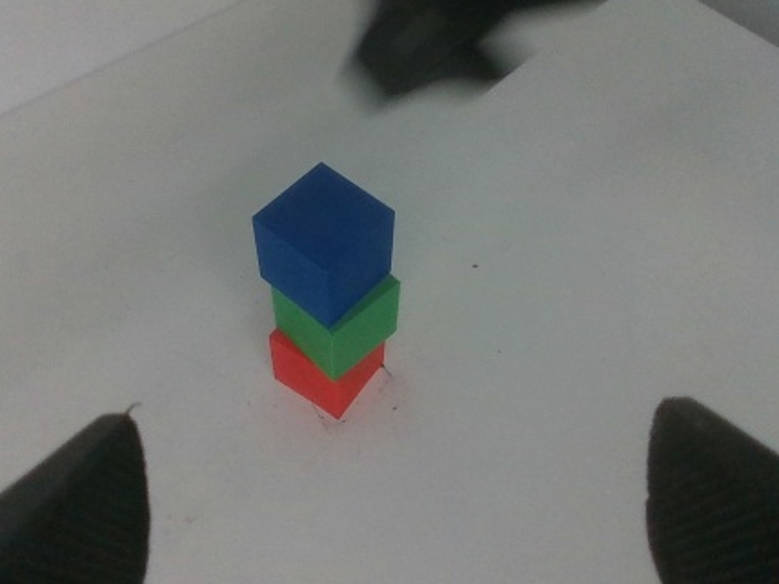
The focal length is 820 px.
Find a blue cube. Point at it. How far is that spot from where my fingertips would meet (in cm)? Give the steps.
Where the fingertips would meet: at (404, 458), depth ≈ 11.9 cm
Blue cube: at (323, 228), depth ≈ 39.8 cm
Ahead = object depth - fingertip depth = 39.8 - 11.9 = 27.9 cm
Right of the fingertips ≈ -3.1 cm
Down from the fingertips ≈ -4.4 cm
Total distance = √(ahead² + right² + down²) = √(27.9² + (-3.1)² + (-4.4)²) = 28.4 cm
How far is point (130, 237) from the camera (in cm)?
57.8
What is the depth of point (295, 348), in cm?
46.2
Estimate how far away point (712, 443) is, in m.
0.099
